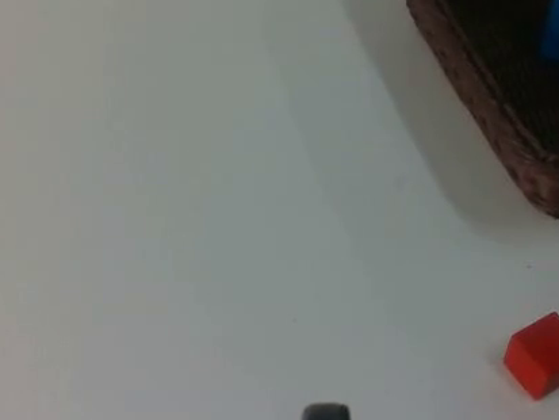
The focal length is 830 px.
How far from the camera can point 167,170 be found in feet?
1.819

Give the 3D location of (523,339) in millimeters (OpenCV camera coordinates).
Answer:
(126, 67, 424)

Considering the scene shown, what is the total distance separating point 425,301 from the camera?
1.562 feet

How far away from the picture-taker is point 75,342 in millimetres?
469

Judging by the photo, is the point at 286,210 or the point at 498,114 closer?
the point at 498,114

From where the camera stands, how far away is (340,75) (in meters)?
0.612

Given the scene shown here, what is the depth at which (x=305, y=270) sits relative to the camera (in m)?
0.495

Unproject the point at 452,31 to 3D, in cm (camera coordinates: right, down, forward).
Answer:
(11.0, -11.3, 52.5)

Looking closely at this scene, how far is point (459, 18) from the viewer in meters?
0.633

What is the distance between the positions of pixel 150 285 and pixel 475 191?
213 mm

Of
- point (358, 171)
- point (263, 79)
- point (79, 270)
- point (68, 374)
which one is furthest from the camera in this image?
point (263, 79)

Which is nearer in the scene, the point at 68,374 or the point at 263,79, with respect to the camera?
the point at 68,374

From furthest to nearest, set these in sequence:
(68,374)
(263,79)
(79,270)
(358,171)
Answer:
(263,79), (358,171), (79,270), (68,374)

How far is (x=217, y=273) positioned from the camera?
49.7 cm

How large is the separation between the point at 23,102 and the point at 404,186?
27.6cm

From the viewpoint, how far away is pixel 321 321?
47.0 centimetres

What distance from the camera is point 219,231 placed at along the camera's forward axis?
0.518m

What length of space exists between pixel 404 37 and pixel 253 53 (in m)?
0.116

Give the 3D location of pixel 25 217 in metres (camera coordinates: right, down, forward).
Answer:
(-0.159, 0.005, 0.532)

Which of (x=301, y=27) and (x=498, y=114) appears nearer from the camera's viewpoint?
(x=498, y=114)

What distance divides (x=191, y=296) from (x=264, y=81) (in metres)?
0.194

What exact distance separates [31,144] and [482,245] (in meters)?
0.307

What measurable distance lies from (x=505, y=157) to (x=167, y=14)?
0.994 feet
